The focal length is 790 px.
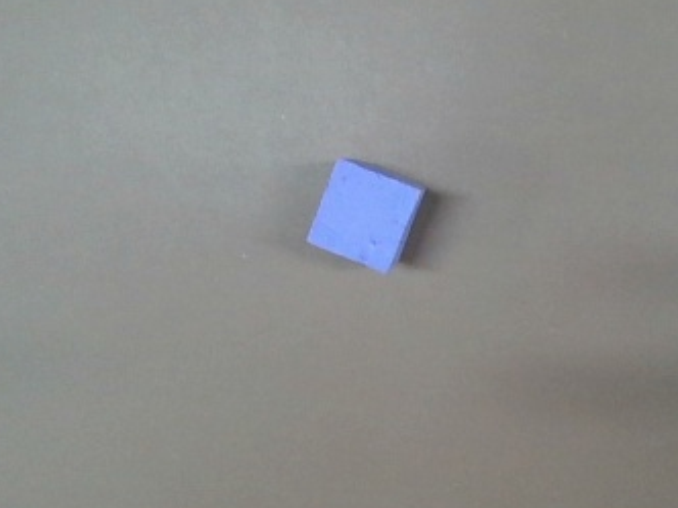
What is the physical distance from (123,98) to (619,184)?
0.370 meters

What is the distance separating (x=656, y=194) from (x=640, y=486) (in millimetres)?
220

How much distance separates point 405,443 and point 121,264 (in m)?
0.257

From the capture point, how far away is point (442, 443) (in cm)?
59.4

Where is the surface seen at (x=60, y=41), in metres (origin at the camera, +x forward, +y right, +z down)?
(0.619, -0.204, -0.157)

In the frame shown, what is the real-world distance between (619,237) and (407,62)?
198mm

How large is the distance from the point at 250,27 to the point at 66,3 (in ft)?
0.458

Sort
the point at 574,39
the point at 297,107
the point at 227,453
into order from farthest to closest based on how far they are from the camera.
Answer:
the point at 227,453 → the point at 297,107 → the point at 574,39

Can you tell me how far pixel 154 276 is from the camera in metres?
0.625

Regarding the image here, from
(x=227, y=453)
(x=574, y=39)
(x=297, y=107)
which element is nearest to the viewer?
(x=574, y=39)

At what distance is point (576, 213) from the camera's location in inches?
21.91

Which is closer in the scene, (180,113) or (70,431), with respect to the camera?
(180,113)

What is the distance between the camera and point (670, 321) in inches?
21.70

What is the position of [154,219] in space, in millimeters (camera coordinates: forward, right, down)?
(620, -137, -26)

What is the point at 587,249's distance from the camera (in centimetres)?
55.8

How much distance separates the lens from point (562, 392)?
57.2 centimetres

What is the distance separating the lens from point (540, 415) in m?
0.577

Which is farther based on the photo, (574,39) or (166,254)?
(166,254)

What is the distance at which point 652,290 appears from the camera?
55.2cm

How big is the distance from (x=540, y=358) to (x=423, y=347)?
87 millimetres

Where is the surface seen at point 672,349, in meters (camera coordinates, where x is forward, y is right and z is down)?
(0.553, 0.244, 0.070)

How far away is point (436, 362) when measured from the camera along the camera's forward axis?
1.931 ft
